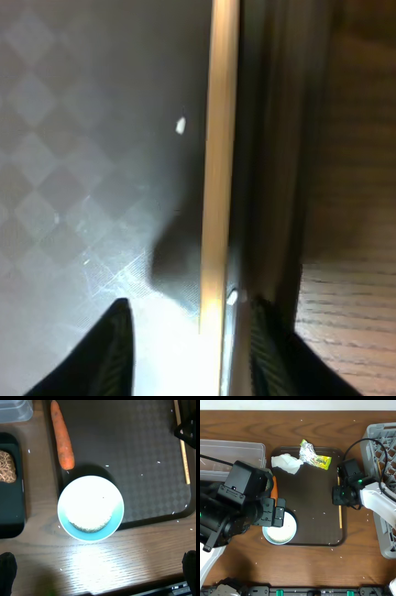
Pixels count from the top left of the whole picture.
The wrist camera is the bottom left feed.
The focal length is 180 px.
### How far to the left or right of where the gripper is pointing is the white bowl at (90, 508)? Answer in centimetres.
Left by 1.8 centimetres.

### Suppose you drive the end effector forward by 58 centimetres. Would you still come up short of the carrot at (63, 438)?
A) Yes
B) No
B

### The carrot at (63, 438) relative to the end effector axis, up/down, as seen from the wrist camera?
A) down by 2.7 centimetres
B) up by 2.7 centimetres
B

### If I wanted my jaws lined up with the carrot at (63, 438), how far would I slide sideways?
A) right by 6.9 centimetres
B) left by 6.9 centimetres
B

